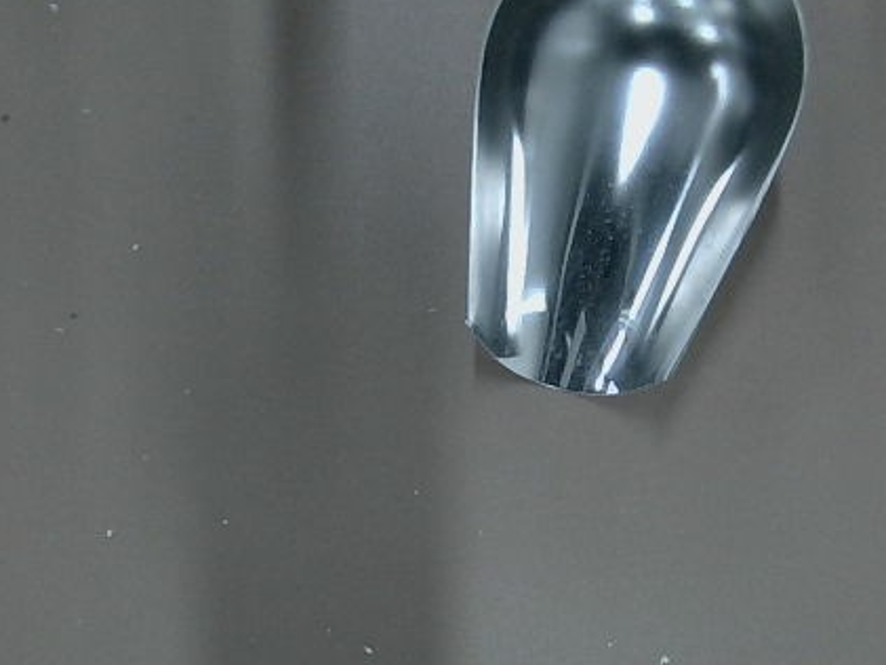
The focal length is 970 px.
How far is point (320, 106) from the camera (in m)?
0.342
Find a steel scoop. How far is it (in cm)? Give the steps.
Position in the image: (645, 55)
Edges: (476, 150), (777, 165)
Span in the image = sqrt((777 - 476)**2 + (165 - 150)**2) = 301 px
Real span ~ 9.3 cm
Distance from the camera = focal length * real span / span in the image = 970 * 9.3 / 301 = 30.0 cm
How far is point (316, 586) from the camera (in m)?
0.345
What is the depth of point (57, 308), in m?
0.352
